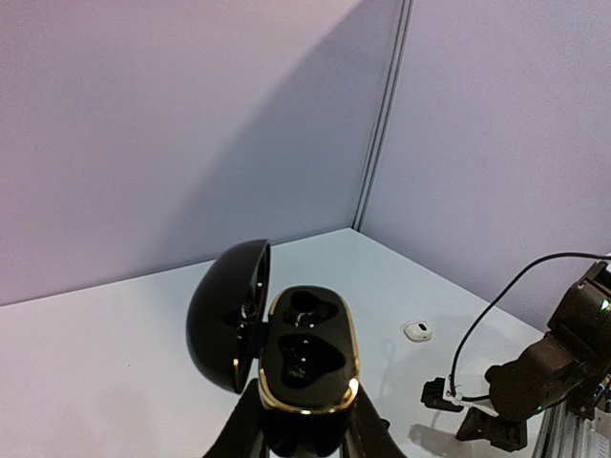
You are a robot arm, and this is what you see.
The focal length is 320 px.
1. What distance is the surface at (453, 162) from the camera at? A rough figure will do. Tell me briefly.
Around 0.80 meters.
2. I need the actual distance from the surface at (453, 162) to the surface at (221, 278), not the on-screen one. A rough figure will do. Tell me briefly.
0.86 meters
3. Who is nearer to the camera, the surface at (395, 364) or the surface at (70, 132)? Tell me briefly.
The surface at (70, 132) is closest.
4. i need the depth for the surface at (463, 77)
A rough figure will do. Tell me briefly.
About 0.74 meters from the camera.
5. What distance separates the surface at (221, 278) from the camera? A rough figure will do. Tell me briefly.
The camera is 0.09 meters from the surface at (221, 278).
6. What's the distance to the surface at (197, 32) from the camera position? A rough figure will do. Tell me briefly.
Estimated at 0.46 meters.
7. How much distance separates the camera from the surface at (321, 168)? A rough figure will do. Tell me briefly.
About 0.83 meters from the camera.
